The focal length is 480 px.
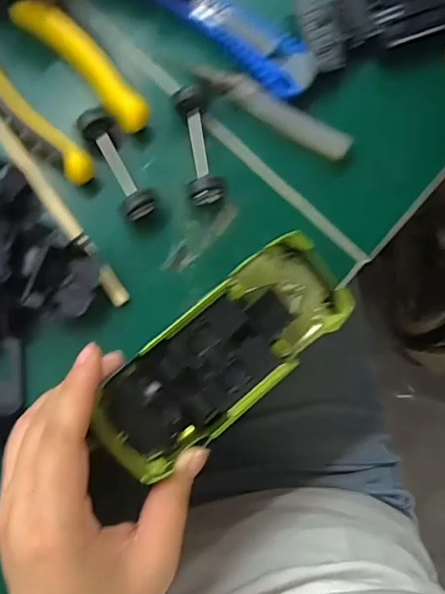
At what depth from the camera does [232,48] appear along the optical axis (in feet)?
0.867

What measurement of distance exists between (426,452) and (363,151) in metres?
0.917

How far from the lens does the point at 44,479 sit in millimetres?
179

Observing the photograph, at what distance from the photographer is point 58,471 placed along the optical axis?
0.589 ft

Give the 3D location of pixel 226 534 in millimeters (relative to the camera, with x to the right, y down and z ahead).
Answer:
(3, 169, 324)

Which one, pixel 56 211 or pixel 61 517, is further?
pixel 56 211

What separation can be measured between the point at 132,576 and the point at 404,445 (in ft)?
3.141

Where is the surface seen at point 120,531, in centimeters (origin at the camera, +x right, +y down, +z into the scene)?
(-4.5, 10.4, 19.9)

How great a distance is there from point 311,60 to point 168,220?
0.106m

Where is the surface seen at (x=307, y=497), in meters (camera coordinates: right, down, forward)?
(0.067, 0.158, 0.367)

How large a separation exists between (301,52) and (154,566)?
0.849ft

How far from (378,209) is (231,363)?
0.128 metres

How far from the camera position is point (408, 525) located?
413 mm

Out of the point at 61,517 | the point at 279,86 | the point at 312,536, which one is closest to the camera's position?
the point at 61,517

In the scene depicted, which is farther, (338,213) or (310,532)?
(310,532)

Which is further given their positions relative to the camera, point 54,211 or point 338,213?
point 338,213

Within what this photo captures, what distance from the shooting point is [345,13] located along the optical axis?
0.271 meters

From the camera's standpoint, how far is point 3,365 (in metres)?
0.243

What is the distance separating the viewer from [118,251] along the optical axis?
25.5 centimetres

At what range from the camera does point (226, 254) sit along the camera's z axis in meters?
0.263

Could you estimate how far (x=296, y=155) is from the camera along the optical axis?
280 mm

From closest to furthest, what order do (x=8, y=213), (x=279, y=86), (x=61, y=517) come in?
(x=61, y=517)
(x=8, y=213)
(x=279, y=86)

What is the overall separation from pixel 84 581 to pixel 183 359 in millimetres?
103
